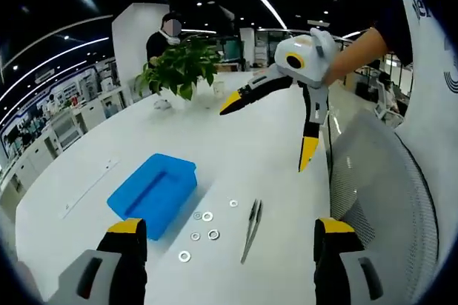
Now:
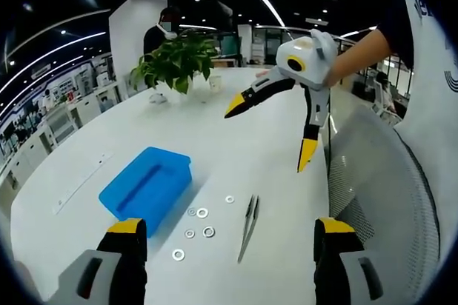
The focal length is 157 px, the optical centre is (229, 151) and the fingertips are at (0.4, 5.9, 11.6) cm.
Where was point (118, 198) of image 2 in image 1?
[126, 202]
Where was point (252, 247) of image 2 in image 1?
[255, 248]
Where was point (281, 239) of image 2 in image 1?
[283, 241]
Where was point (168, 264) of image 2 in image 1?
[174, 265]
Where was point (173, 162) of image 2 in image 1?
[178, 168]
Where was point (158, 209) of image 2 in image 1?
[165, 213]
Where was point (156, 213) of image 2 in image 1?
[163, 217]
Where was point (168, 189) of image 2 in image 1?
[174, 194]
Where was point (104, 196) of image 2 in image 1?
[112, 201]
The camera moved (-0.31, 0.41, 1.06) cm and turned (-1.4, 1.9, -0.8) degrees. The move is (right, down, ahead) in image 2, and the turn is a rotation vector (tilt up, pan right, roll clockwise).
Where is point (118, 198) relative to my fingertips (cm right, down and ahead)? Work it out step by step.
Match in image 1: (126, 202)
Lens distortion: too large to triangulate
Depth by eye ~ 24.7 cm
Right of the camera ~ -22.0 cm
Down from the camera ~ 9.3 cm
From the fingertips = (right, down, depth) - fingertips = (-22.0, 9.3, 24.7) - (0.4, 5.9, 11.6) = (-22.4, 3.4, 13.1) cm
Between the fingers? no
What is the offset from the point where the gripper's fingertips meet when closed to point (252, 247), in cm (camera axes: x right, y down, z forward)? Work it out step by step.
Match in image 1: (255, 248)
Lens distortion: too large to triangulate
Depth by eye ~ 19.6 cm
Right of the camera ~ 3.4 cm
Down from the camera ~ 13.9 cm
From the fingertips = (right, down, depth) - fingertips = (3.4, 13.9, 19.6) - (0.4, 5.9, 11.6) = (3.0, 8.0, 8.0) cm
Between the fingers? no
